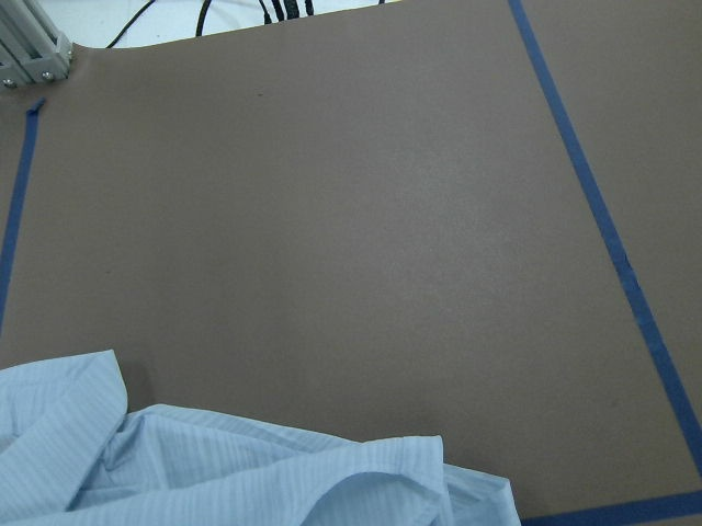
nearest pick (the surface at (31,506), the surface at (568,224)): the surface at (31,506)
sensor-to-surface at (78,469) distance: 281 millimeters
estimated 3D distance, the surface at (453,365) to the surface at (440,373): 9 millimeters
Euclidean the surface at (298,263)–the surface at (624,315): 198 millimeters
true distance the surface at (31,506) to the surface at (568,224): 354 millimeters
